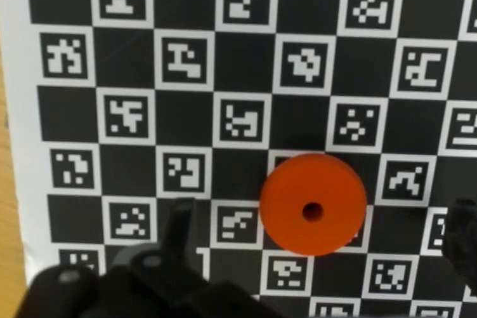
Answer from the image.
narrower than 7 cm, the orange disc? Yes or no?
Yes.
